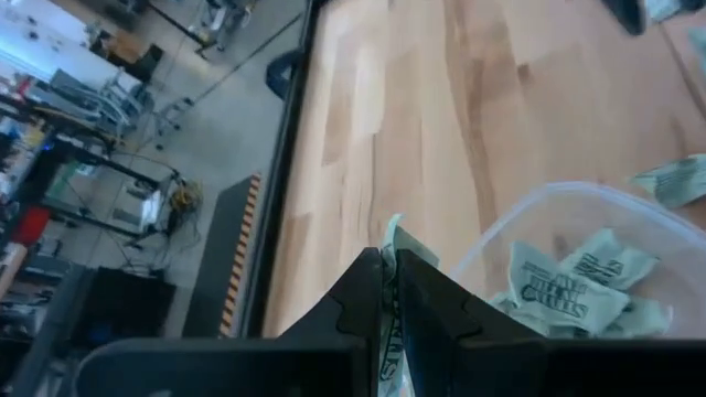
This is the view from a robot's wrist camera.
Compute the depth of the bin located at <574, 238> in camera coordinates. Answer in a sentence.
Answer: The distance from the camera to the bin located at <574, 238> is 0.21 m.
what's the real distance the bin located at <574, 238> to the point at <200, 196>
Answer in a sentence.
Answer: The direct distance between the bin located at <574, 238> and the point at <200, 196> works out to 2.88 m.
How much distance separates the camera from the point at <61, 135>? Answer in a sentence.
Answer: From where the picture was taken, the point at <61, 135> is about 2.58 m away.
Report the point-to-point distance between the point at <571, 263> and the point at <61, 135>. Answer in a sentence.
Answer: Measured in 3D, the distance from the point at <571, 263> to the point at <61, 135> is 3.34 m.
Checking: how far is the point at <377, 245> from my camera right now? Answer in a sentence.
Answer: The distance between the lens and the point at <377, 245> is 0.30 m.
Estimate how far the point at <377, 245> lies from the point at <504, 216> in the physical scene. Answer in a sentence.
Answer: Measured point to point, the point at <504, 216> and the point at <377, 245> are 0.11 m apart.
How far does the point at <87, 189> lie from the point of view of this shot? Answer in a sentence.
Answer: The point at <87, 189> has a depth from the camera of 3.30 m.
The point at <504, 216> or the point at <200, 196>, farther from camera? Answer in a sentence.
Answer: In terms of distance to the camera, between the point at <504, 216> and the point at <200, 196> the larger belongs to the point at <200, 196>.
